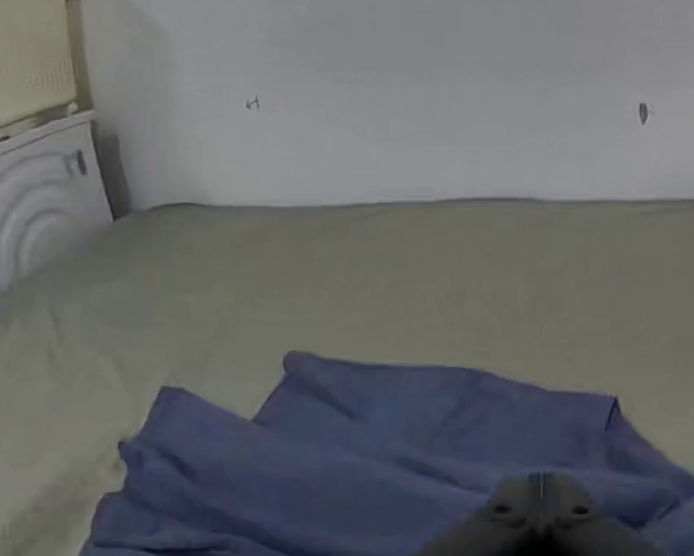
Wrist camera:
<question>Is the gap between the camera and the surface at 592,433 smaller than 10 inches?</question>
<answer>No</answer>
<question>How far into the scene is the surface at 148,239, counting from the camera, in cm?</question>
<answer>Maybe 124.9 centimeters.</answer>
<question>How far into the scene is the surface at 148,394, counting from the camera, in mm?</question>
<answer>It's roughly 619 millimeters from the lens.</answer>
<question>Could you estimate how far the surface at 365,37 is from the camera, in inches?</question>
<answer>43.8 inches or so.</answer>
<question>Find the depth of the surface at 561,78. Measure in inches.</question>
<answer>Depth: 37.1 inches.</answer>
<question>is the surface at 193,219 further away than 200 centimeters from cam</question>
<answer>No</answer>
